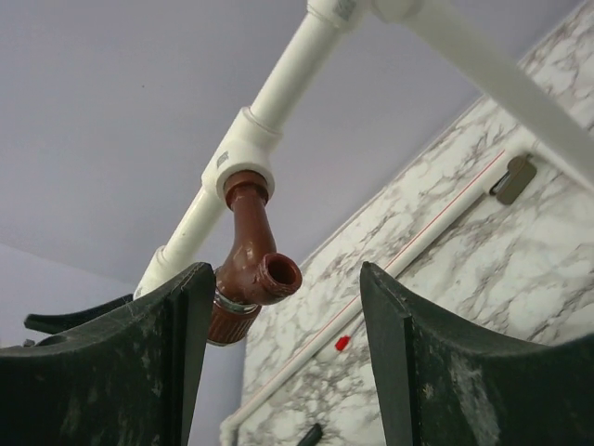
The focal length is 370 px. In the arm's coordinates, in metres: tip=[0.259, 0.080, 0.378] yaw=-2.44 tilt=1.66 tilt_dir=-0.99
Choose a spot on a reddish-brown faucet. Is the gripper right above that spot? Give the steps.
Reddish-brown faucet: at (256, 276)
Spot straight below the gripper: (285, 273)
Gap right in the picture ≈ -0.012 m
Gap up in the picture ≈ 0.004 m
Picture right, in the arm's axes = (cos(yaw), sin(yaw)) = (cos(-2.44), sin(-2.44)) = (-0.764, -0.645)
Picture up, in the arm's axes = (-sin(yaw), cos(yaw)) = (0.645, -0.764)
Move = gap right * picture right + gap up * picture up = -0.012 * (-0.764, -0.645) + 0.004 * (0.645, -0.764) = (0.012, 0.005) m
Target = tip + move = (0.259, 0.080) + (0.012, 0.005) = (0.271, 0.085) m
Length of the move = sqrt(0.012^2 + 0.005^2) = 0.013 m
Lined up (within 0.02 m)? 0.013 < 0.02, so yes
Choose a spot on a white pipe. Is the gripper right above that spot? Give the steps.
White pipe: at (436, 22)
Spot straight below the gripper: (285, 273)
Gap right in the picture ≈ 0.102 m
Gap up in the picture ≈ 0.133 m
Picture right, in the arm's axes = (cos(yaw), sin(yaw)) = (cos(-2.44), sin(-2.44)) = (-0.764, -0.645)
Picture up, in the arm's axes = (-sin(yaw), cos(yaw)) = (0.645, -0.764)
Move = gap right * picture right + gap up * picture up = 0.102 * (-0.764, -0.645) + 0.133 * (0.645, -0.764) = (0.008, -0.167) m
Target = tip + move = (0.259, 0.080) + (0.008, -0.167) = (0.267, -0.087) m
Length of the move = sqrt(0.008^2 + (-0.167)^2) = 0.167 m
Lined up (within 0.02 m)? 0.167 >= 0.02, so no
